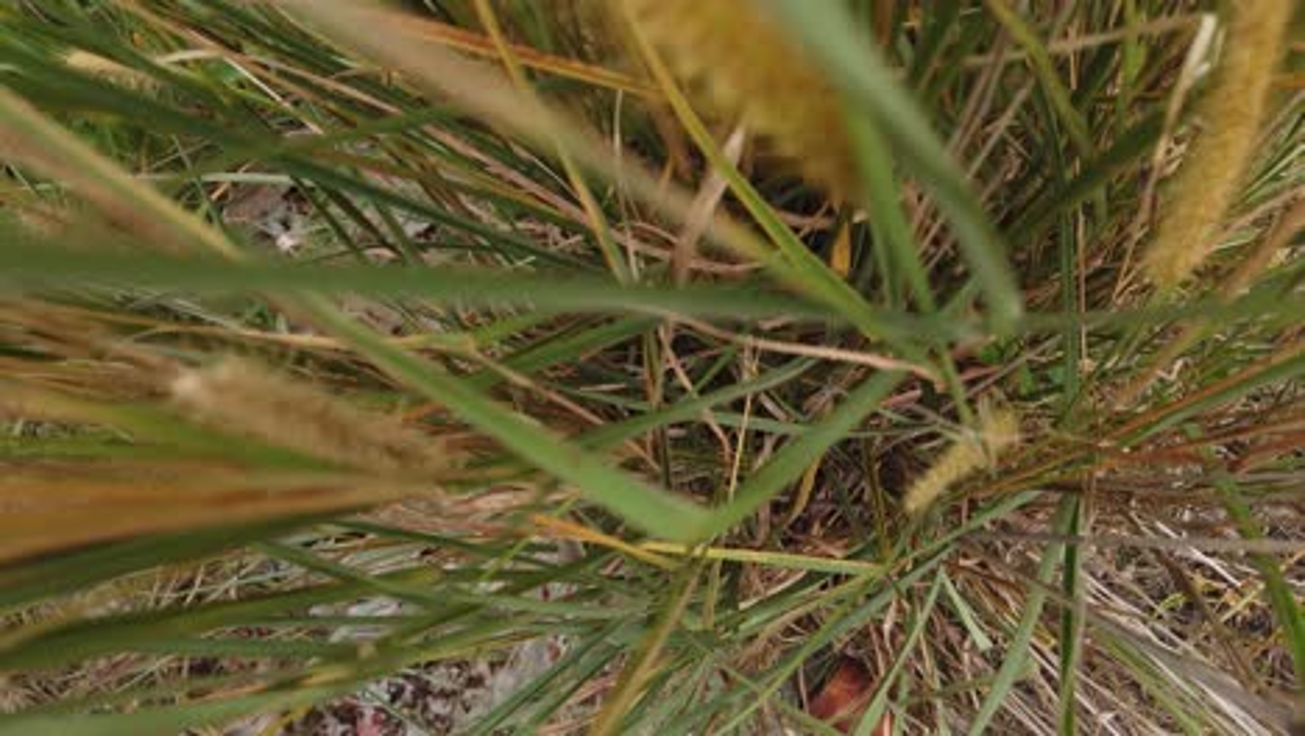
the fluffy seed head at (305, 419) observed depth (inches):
18.6
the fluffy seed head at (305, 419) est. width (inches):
0.7
